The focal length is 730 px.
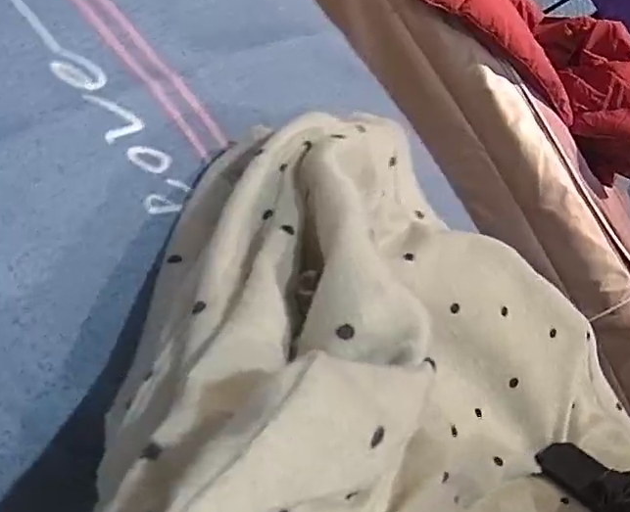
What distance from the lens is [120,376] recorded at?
15.2 cm

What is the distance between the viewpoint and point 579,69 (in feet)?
3.705

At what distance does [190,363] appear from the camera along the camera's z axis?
5.34 inches

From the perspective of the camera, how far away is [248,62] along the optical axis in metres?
0.271

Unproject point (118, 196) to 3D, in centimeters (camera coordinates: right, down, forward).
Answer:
(-5.0, -1.6, 18.1)

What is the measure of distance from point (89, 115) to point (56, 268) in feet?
0.174

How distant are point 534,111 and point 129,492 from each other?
94.3 centimetres

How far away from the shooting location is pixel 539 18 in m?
1.156

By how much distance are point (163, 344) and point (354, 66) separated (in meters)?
0.245

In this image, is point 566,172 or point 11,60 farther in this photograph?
point 566,172

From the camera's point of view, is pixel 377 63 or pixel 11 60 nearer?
pixel 11 60

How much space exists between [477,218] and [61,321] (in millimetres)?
890

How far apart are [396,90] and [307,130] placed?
799 mm

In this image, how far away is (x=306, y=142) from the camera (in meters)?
0.201

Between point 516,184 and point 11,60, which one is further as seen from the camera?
point 516,184

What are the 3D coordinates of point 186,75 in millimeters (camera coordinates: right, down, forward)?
(-41, -61, 233)

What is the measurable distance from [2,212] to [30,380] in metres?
0.040

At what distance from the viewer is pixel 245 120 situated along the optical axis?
24.7cm

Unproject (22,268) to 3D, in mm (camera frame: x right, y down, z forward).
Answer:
(-62, 1, 146)

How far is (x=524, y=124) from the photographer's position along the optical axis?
94.6cm

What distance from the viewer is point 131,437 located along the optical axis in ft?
0.405
